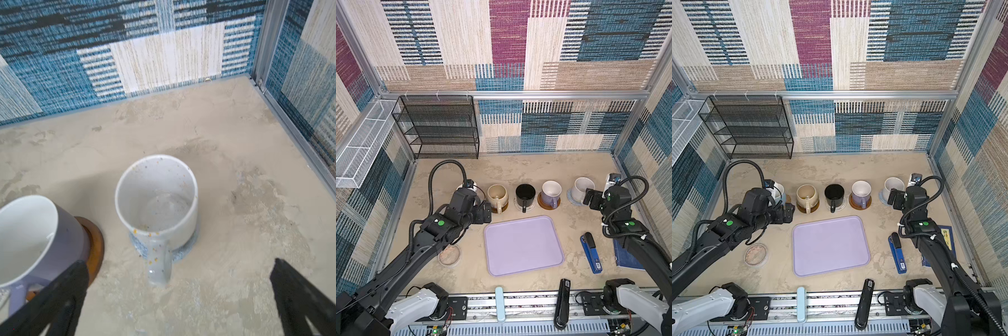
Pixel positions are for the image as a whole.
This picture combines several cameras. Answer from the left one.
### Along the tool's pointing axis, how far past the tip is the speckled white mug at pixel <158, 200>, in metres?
0.175 m

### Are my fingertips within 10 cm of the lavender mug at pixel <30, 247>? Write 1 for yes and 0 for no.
0

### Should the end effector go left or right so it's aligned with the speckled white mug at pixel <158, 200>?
Left

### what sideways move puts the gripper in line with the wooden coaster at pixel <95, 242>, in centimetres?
Left: 12.4 cm

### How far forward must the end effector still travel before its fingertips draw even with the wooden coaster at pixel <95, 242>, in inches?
5.3 in

